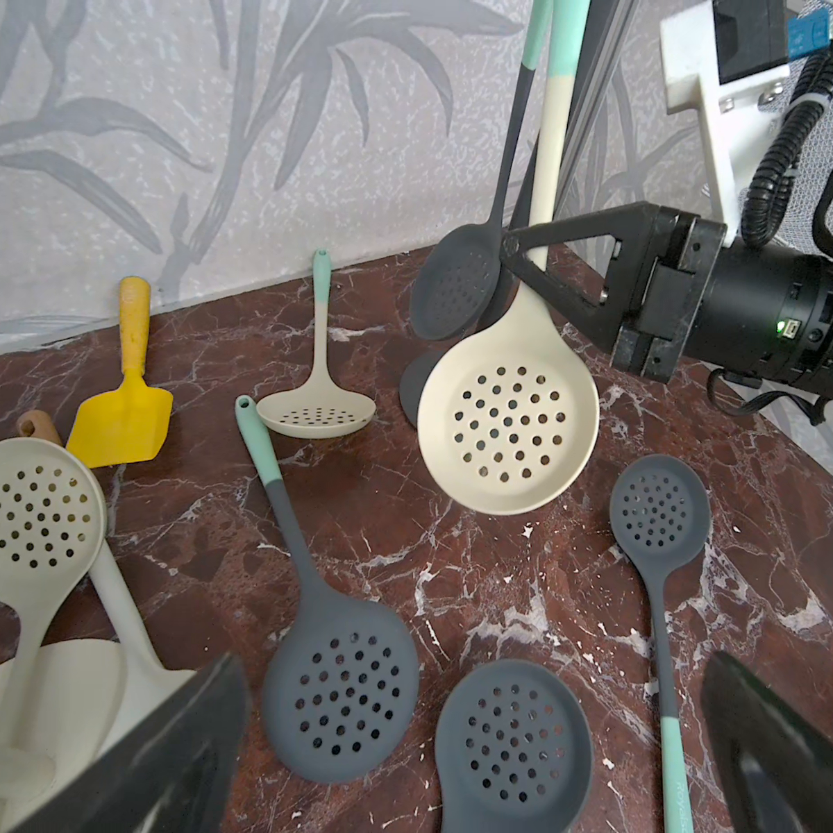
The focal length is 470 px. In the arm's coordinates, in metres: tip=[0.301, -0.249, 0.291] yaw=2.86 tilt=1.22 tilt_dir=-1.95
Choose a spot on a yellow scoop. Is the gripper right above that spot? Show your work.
Yellow scoop: pixel (121, 426)
Spot straight below the gripper: (369, 807)
Offset right in the picture ≈ -0.241 m
Offset up in the picture ≈ 0.228 m
Picture right, in the arm's axes = (cos(yaw), sin(yaw)) = (cos(2.86), sin(2.86)) = (-0.961, 0.278)
Picture up, in the arm's axes = (-sin(yaw), cos(yaw)) = (-0.278, -0.961)
Move = offset right × picture right + offset up × picture up = -0.241 × (-0.961, 0.278) + 0.228 × (-0.278, -0.961) = (0.168, -0.286) m
Target = tip + move = (0.301, -0.249) + (0.168, -0.286) = (0.469, -0.535) m
Length of the move = √(0.168² + (-0.286)²) = 0.332 m
Lined up (within 0.02 m)? 0.332 ≥ 0.02, so no
